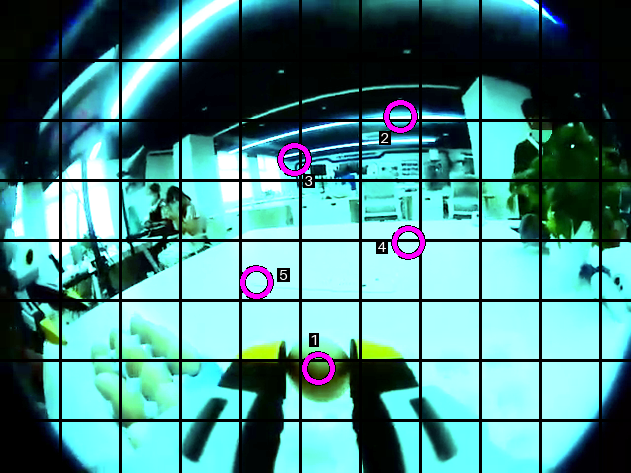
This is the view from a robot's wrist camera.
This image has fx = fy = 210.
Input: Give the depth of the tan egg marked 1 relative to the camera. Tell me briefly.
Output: 8.9 centimeters from the camera.
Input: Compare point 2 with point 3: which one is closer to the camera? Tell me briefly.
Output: The nearer one is point 2.
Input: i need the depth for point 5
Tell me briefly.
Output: 44.7 centimeters from the camera.
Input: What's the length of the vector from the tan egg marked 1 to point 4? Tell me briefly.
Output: Approximately 55.9 centimeters.
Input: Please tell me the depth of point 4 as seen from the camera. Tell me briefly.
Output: It's about 57.5 centimeters away.
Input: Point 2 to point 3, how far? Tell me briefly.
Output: About 324.0 centimeters, straight-line.
